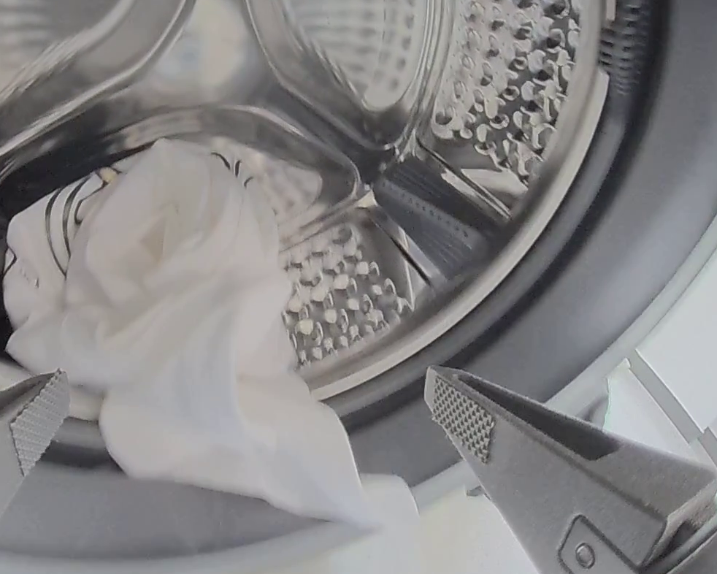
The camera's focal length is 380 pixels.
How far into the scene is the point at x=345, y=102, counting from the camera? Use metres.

Roughly 0.319 metres from the viewpoint.

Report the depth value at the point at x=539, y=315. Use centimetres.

That's 21.0 centimetres.

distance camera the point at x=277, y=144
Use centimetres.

Roughly 30.6 centimetres from the viewpoint.

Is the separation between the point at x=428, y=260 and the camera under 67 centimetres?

yes

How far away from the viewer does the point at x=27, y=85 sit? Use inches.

6.6 inches.

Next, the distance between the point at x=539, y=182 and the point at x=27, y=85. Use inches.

About 13.3 inches apart.

